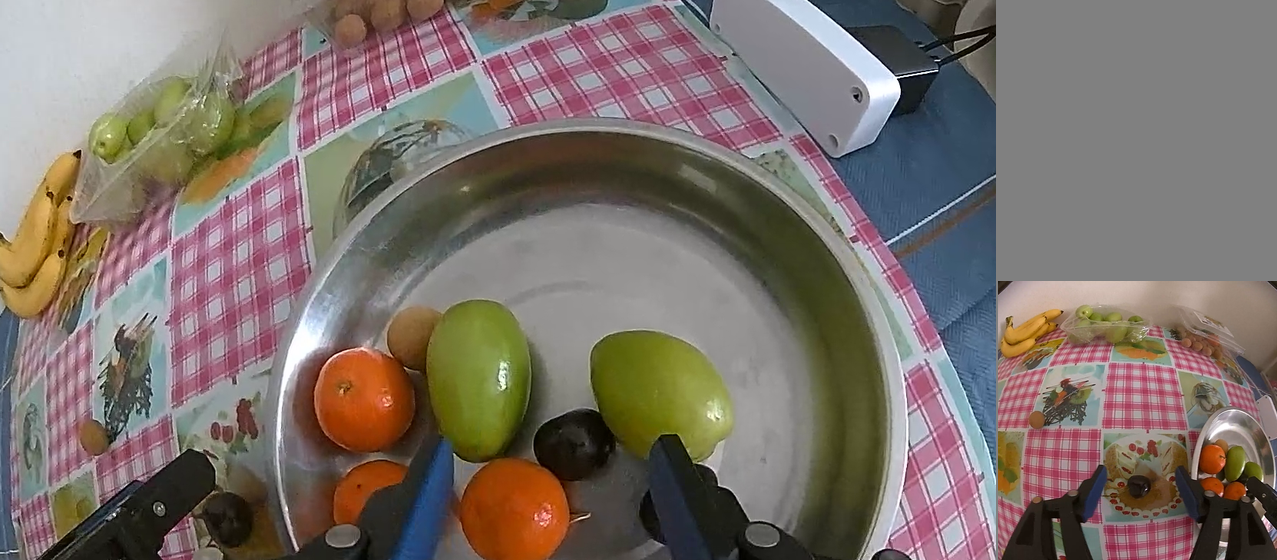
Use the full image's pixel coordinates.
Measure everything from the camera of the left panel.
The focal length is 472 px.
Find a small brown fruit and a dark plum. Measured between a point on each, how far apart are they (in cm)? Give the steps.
Small brown fruit: at (410, 335), depth ≈ 17.4 cm
Dark plum: at (572, 445), depth ≈ 14.8 cm
Difference across the image ≈ 6.9 cm
Depth difference = 17.4 − 14.8 = 2.6 cm
Distance = √(difference across the image² + depth difference²) = √(6.9² + 2.6²) = 7.4 cm
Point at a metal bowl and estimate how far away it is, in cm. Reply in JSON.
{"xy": [703, 226], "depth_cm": 18.0}
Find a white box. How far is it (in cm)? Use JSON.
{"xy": [803, 58], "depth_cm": 17.2}
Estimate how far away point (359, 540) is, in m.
0.072
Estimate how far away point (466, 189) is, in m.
0.189
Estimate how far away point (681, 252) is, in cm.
18.3
